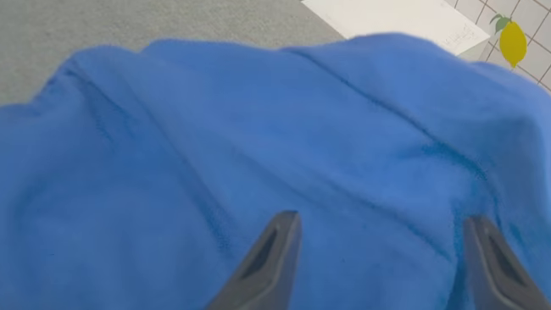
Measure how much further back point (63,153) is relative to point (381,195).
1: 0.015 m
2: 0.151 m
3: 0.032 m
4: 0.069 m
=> 3: 0.032 m
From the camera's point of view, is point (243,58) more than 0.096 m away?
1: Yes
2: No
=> 1: Yes
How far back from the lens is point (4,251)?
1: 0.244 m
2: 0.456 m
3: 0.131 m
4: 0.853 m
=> 3: 0.131 m
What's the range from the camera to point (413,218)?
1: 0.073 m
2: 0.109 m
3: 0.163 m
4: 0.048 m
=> 2: 0.109 m
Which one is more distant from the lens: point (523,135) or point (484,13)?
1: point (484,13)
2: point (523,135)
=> 1: point (484,13)
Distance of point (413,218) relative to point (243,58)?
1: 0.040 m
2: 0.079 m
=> 2: 0.079 m
